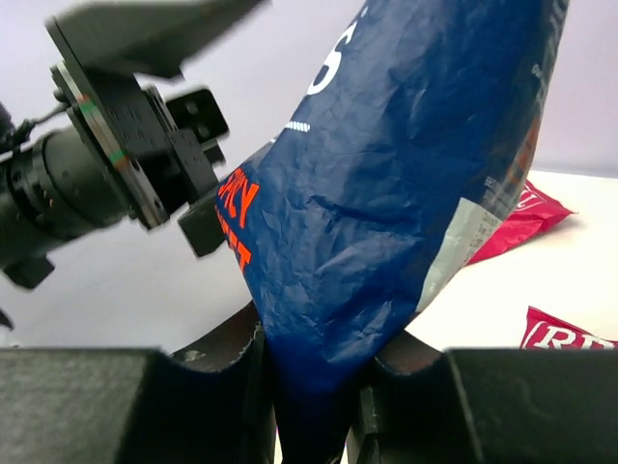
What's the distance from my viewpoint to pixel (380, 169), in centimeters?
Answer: 7.8cm.
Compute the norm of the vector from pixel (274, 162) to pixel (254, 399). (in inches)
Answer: 2.2in.
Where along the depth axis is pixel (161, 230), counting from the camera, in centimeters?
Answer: 63.1cm.
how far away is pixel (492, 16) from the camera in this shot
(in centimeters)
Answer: 7.4cm.
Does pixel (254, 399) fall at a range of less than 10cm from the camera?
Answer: Yes.
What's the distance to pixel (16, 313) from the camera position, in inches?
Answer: 22.2in.
